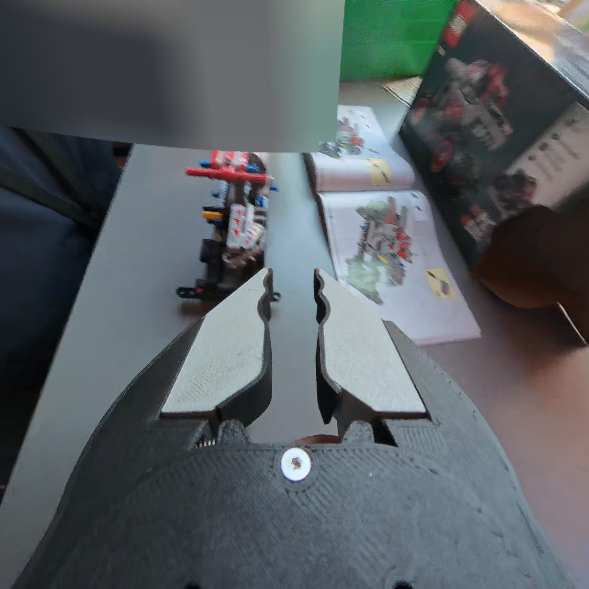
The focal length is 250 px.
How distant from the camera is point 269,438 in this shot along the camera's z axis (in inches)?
7.07

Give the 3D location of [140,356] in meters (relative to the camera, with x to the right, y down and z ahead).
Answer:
(-0.121, 0.049, 0.194)

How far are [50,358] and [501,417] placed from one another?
0.395 m

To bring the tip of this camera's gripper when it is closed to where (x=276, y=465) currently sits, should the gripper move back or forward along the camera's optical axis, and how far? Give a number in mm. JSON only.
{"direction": "back", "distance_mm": 103}

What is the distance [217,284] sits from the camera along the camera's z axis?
210 mm

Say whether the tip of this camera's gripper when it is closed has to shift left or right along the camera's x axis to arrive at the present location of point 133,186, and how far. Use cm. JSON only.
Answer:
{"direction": "left", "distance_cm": 17.7}

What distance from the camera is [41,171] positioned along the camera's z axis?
0.229m

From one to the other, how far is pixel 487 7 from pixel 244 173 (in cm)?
29.8

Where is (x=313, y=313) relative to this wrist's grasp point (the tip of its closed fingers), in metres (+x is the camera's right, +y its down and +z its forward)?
(0.018, 0.031, 0.075)

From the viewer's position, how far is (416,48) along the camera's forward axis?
41.8 cm

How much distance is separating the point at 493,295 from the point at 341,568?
0.994 ft

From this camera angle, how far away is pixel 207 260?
0.216 m

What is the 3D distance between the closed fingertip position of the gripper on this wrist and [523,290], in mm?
257

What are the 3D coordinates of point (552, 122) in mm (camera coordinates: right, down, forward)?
(197, -132, 189)

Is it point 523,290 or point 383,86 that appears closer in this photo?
point 523,290

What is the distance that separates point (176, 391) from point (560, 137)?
0.974ft

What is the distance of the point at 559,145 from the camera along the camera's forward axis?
186 millimetres

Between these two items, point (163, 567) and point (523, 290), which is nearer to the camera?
point (163, 567)

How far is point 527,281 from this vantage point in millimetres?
264

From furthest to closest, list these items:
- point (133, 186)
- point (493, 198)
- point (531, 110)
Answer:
point (133, 186), point (493, 198), point (531, 110)

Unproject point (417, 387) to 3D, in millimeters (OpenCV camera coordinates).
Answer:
(35, 26, 70)

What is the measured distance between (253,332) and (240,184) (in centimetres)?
15.1

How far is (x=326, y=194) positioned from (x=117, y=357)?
0.844 feet

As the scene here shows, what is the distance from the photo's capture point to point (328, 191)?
0.297 meters

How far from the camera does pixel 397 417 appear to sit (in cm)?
6.3

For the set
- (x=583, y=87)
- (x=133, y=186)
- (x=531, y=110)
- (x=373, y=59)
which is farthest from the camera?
(x=373, y=59)

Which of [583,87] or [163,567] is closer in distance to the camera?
[163,567]
